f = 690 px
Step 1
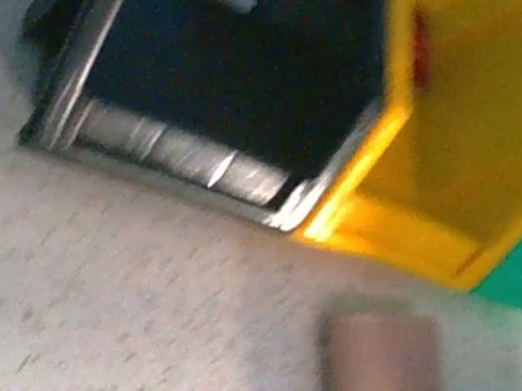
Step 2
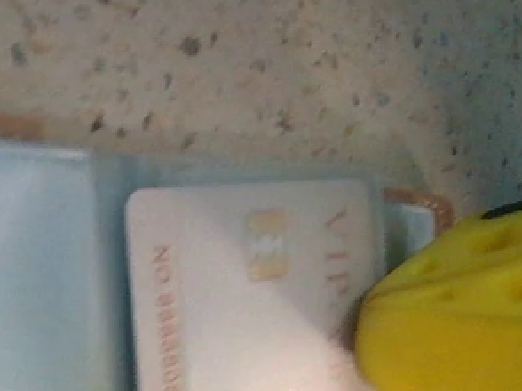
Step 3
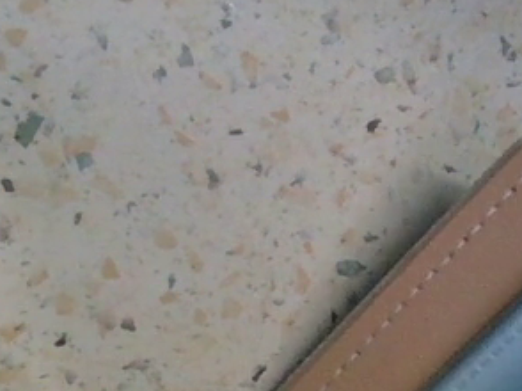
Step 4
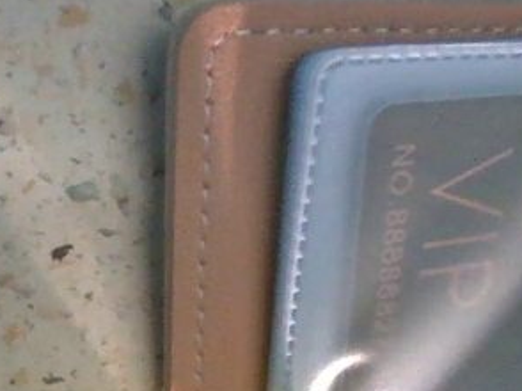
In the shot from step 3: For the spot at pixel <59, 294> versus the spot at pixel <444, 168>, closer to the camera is the spot at pixel <59, 294>.
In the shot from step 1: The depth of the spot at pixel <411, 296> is 38 cm.
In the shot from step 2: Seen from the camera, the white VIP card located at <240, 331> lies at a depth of 11 cm.
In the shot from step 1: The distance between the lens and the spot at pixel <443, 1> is 42 cm.
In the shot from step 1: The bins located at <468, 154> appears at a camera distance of 37 cm.
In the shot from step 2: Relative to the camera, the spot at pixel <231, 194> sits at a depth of 11 cm.
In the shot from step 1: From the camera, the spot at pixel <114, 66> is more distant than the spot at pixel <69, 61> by 4 cm.
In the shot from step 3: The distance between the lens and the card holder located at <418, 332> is 9 cm.
